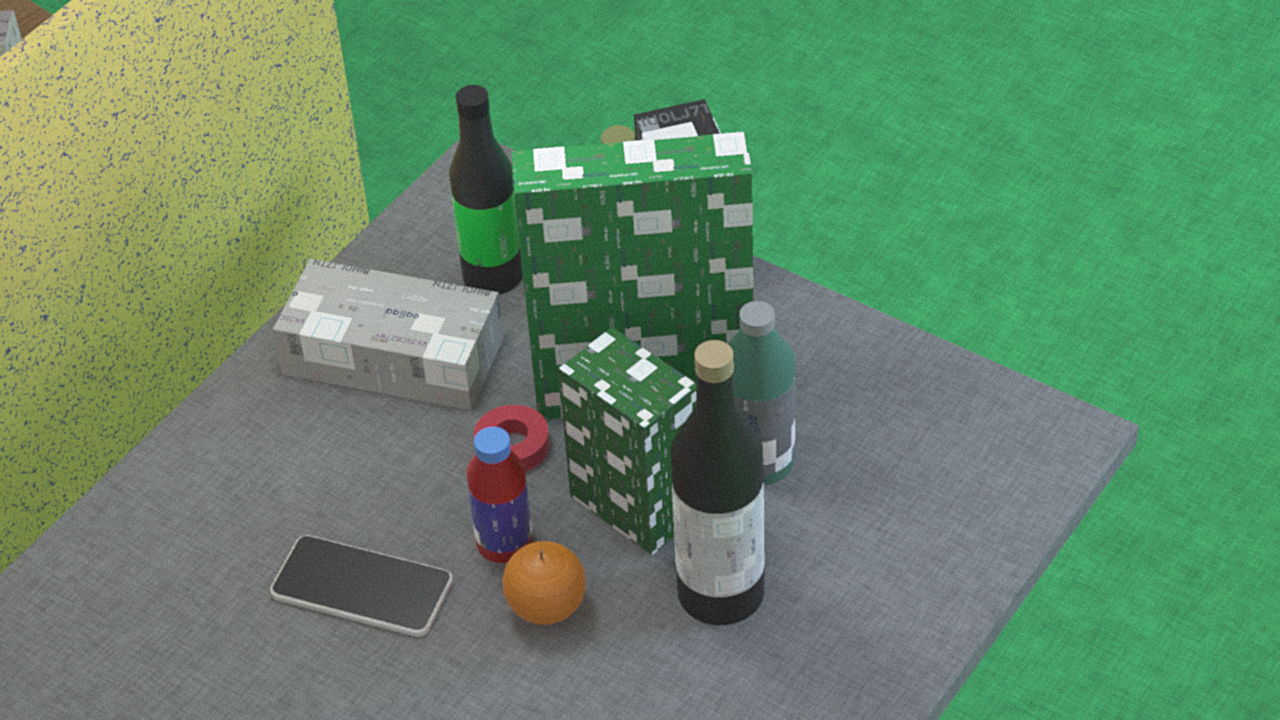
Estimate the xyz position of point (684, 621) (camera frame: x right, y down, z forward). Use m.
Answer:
(0.038, 0.226, 2.215)

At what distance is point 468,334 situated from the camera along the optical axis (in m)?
2.373

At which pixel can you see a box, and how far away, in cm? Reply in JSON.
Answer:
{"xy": [633, 248], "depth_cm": 222.9}

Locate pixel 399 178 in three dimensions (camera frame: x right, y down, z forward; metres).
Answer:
(-0.337, -0.255, 3.602)

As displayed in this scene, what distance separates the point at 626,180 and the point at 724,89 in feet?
5.092

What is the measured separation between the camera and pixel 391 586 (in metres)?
2.244

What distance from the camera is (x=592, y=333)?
230.2 centimetres

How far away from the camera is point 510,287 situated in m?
2.496

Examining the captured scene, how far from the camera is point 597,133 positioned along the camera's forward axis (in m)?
3.649

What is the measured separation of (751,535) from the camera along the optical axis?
2.139 metres

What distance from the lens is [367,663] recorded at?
7.213 feet

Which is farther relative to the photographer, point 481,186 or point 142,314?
point 142,314

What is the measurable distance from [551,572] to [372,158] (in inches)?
61.35

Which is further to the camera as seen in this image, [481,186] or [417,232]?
[417,232]

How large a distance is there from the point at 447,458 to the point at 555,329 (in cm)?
16.6

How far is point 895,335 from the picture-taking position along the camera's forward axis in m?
2.437

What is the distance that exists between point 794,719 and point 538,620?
234 millimetres
